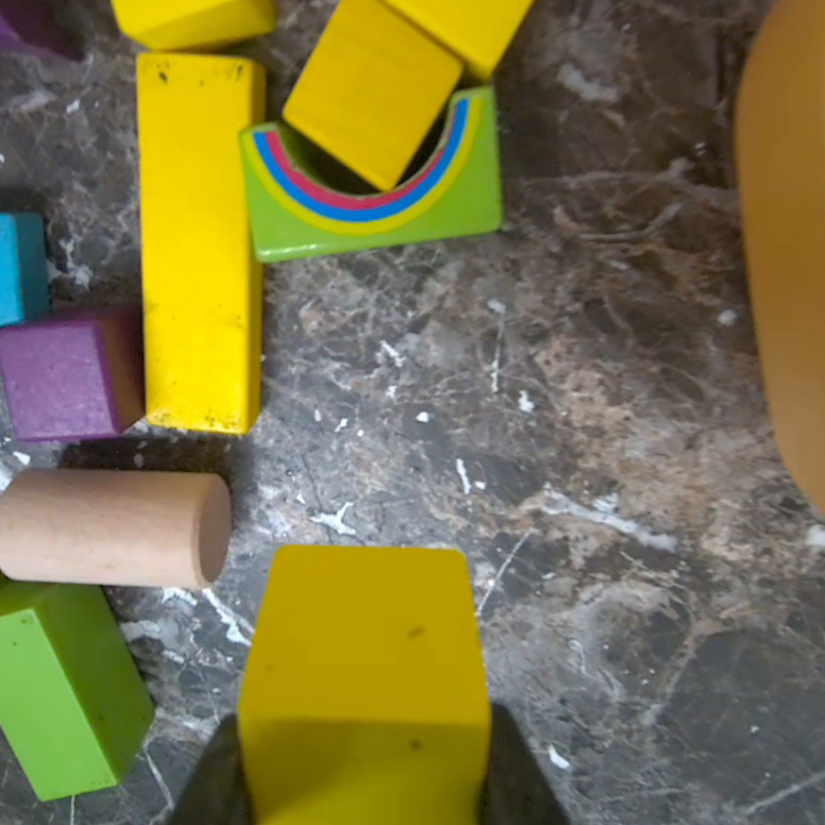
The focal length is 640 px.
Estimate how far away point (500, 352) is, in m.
0.179
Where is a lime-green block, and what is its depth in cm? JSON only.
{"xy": [42, 643], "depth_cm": 18.4}
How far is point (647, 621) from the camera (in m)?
0.195
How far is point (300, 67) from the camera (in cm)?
16.7
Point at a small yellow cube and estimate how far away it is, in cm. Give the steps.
Location: (377, 81)
Edge pixels: (312, 54), (433, 125)
Apparent size = sqrt((433 - 312)**2 + (125 - 54)**2) = 140 px
Real size ~ 3.0 cm
Distance = focal length * real size / apparent size = 640 * 3.0 / 140 = 13.7 cm
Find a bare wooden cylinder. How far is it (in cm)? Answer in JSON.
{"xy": [87, 525], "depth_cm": 17.4}
